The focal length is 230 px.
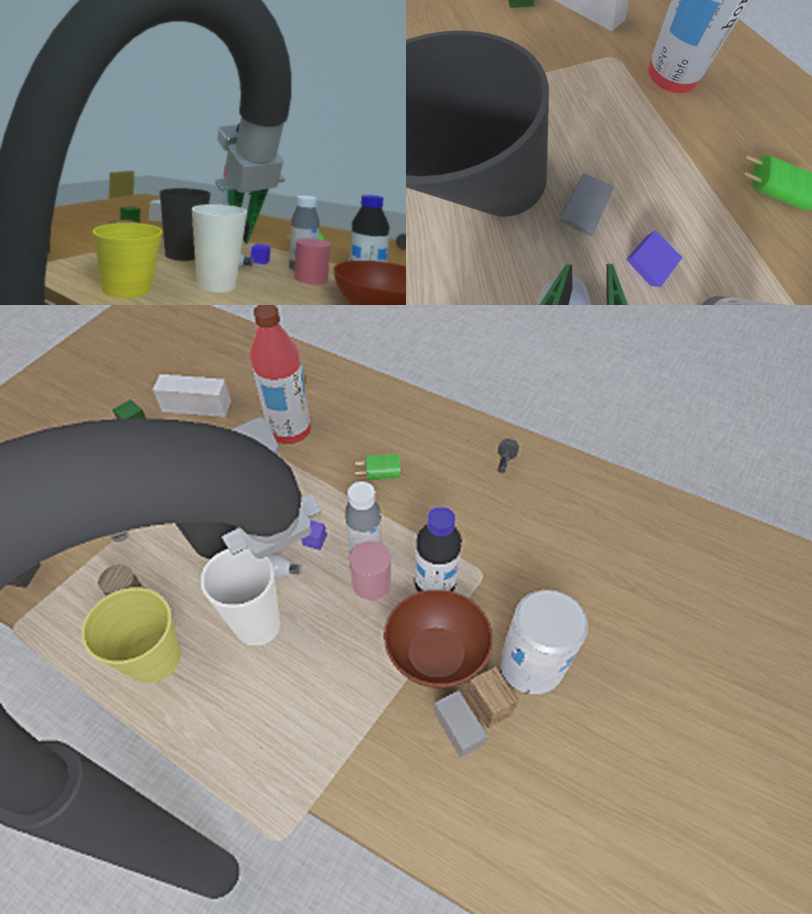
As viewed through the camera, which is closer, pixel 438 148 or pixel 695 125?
pixel 438 148

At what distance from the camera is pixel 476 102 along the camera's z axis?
15.3 centimetres

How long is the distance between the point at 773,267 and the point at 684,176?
10.0 centimetres

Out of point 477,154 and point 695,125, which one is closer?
point 477,154

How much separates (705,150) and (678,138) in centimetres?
2.9

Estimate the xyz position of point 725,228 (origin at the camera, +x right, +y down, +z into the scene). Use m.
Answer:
(0.100, 0.065, 0.198)

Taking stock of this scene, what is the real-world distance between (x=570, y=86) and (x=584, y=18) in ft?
0.41

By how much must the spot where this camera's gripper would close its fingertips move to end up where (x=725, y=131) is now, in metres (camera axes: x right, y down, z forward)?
(0.138, -0.094, 0.114)

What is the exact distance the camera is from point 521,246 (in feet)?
0.56

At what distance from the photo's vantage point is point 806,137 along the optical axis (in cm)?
25.9

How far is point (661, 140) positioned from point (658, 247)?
0.11 m

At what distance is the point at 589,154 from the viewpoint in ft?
0.70

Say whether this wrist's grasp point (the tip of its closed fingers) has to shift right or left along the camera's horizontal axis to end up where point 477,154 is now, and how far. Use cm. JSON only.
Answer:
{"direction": "left", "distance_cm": 9.3}

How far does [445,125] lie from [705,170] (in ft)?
0.70

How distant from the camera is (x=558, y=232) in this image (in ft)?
0.59

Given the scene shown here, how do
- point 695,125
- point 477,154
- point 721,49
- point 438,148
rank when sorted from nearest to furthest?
point 438,148, point 477,154, point 695,125, point 721,49

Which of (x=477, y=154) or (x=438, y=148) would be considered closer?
(x=438, y=148)

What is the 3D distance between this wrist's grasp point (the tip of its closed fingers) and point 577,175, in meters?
0.09

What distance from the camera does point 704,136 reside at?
0.794ft

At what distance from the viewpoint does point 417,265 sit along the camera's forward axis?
0.519 ft

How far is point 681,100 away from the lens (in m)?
0.26

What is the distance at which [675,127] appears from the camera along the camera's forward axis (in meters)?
0.24

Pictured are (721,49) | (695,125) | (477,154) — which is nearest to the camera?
(477,154)

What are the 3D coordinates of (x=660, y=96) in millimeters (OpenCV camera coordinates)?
(58, -63, 261)

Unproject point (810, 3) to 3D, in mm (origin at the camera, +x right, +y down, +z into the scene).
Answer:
(1654, -1216, 1894)

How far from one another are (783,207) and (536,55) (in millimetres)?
300
